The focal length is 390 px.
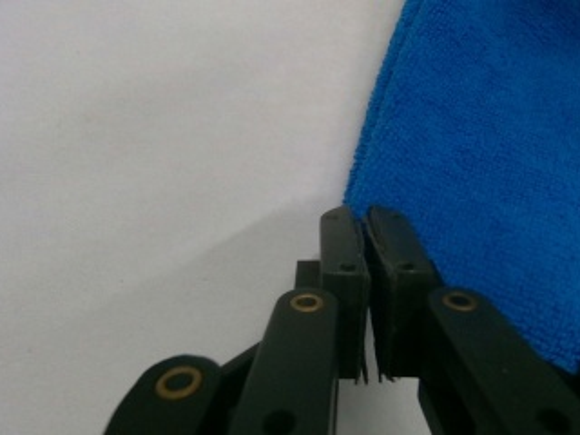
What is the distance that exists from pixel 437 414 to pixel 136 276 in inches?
3.18

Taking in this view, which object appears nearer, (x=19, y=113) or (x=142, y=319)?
(x=142, y=319)

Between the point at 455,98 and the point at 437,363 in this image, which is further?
the point at 455,98

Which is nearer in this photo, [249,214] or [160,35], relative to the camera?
[249,214]

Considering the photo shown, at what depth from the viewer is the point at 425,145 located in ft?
0.358

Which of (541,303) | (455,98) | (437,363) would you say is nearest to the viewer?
(437,363)

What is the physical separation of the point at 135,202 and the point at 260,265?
40 millimetres

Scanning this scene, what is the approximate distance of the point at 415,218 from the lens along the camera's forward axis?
0.327 feet

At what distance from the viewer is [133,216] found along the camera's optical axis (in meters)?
0.115

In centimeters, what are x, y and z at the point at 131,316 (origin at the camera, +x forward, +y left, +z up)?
(10.4, 4.0, -2.5)

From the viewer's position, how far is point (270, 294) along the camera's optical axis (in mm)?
109

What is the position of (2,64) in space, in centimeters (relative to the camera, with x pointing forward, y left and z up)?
(13.1, 9.0, 4.8)

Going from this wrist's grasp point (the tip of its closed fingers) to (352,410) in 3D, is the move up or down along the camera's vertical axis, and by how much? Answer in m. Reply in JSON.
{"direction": "down", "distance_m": 0.042}

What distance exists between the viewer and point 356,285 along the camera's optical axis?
7.2cm

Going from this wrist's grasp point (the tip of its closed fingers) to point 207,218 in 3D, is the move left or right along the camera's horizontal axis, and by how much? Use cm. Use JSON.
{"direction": "left", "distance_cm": 4.2}

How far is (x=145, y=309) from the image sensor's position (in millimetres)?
105

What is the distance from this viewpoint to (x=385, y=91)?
0.122m

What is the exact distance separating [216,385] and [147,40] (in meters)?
0.126

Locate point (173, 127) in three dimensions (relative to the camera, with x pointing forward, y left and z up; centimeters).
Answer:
(12.8, 3.7, 2.8)

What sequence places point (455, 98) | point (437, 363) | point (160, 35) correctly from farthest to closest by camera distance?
point (160, 35) → point (455, 98) → point (437, 363)

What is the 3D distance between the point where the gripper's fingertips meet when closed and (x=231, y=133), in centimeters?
5.3

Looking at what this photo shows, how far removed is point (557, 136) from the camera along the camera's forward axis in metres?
0.115

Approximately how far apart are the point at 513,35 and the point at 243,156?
103 mm

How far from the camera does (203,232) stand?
11.5 cm

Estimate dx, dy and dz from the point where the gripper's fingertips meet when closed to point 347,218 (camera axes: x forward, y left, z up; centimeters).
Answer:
(-2.0, 0.5, 0.7)

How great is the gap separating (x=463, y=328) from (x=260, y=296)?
0.061 metres

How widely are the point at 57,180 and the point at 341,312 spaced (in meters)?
0.092
